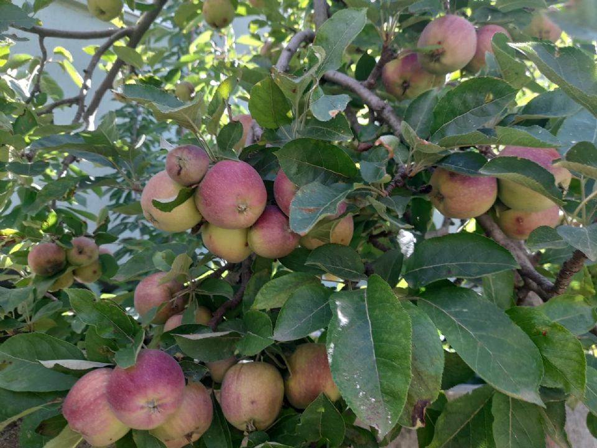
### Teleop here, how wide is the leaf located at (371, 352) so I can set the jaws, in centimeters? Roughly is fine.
5 centimeters

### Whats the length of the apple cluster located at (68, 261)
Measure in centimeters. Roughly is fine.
10 centimeters

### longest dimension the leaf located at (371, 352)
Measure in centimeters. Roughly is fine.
10 centimeters

